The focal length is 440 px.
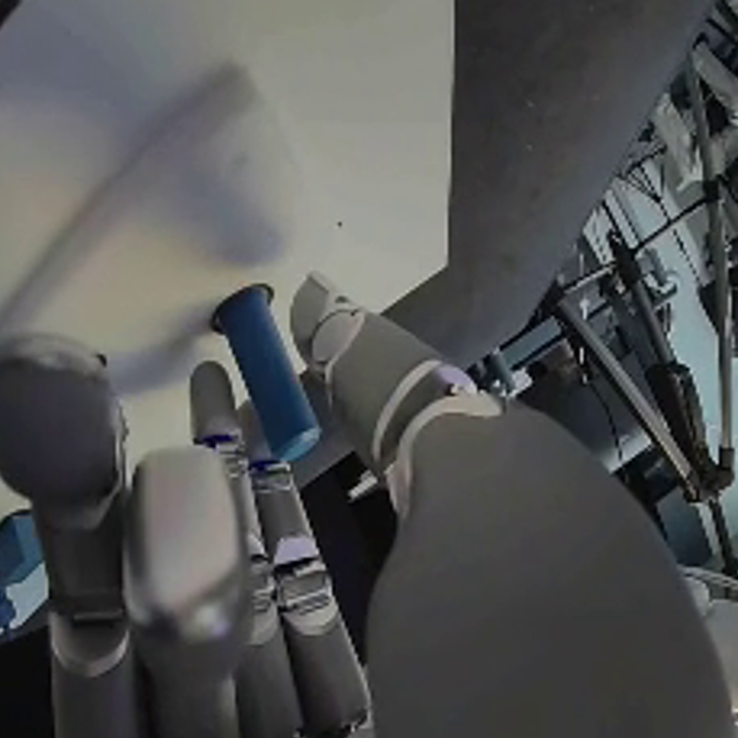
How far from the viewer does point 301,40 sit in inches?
3.23

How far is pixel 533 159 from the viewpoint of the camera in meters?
0.19

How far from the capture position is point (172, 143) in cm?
8.0

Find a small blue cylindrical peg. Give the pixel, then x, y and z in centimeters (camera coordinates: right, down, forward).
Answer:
(262, 369), at (-3.1, 0.0, 12.7)

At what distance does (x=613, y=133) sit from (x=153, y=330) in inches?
9.29

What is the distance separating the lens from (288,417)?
0.410 ft

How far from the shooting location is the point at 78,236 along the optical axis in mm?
79

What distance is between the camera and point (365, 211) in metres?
0.15

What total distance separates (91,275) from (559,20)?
14.4cm

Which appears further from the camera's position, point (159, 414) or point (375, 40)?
point (159, 414)

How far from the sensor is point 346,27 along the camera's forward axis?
0.280 feet

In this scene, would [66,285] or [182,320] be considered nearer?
[66,285]

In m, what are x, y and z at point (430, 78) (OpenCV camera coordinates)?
(0.016, -0.066, 0.114)

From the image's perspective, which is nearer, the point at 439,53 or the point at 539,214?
the point at 439,53

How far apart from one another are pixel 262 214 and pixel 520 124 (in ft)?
0.35

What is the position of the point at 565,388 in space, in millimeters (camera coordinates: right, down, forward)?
(668, 35, 1392)

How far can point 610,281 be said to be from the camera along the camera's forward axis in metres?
0.72

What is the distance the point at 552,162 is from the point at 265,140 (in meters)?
0.17
